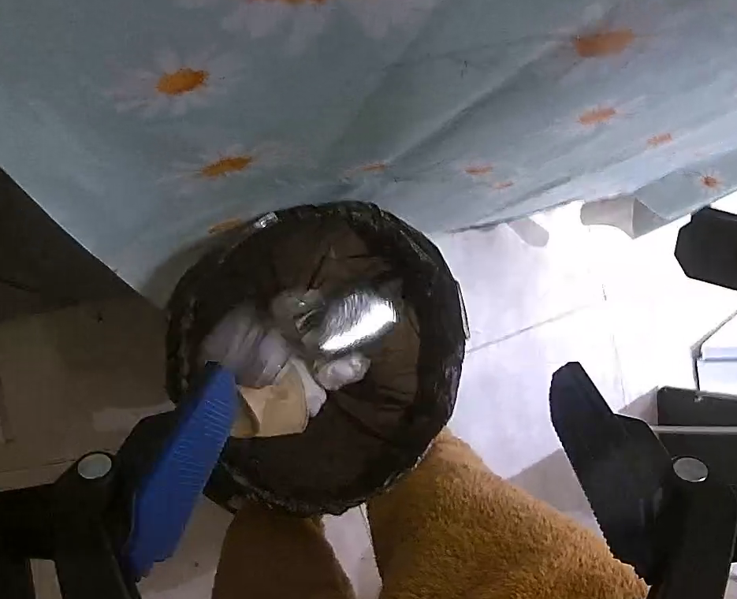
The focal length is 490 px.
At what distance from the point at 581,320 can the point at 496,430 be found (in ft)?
1.214

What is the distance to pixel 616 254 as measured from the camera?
124.2 centimetres

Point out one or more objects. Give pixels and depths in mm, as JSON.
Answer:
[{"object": "bin", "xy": [314, 362], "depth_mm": 456}]

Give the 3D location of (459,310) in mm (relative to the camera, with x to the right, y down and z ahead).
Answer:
(78, 10, 414)

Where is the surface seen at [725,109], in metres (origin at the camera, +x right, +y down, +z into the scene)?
(0.236, -0.119, 0.240)

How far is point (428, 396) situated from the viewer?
434mm

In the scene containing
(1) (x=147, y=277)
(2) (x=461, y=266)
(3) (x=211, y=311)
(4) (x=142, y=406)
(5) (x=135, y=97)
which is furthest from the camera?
(2) (x=461, y=266)

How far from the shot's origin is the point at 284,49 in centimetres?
10.4

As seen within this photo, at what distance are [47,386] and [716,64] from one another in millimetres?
968

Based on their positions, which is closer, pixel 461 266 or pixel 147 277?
pixel 147 277

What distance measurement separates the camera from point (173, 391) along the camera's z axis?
1.084 feet

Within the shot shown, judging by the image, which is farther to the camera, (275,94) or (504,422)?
(504,422)

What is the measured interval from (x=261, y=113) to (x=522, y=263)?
1058 mm

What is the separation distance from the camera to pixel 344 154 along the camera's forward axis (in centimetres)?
22.7

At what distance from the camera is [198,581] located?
2.606 ft

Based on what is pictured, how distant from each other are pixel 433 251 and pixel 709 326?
1.530 m

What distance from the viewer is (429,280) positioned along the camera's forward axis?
16.62 inches

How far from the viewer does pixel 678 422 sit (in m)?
1.210
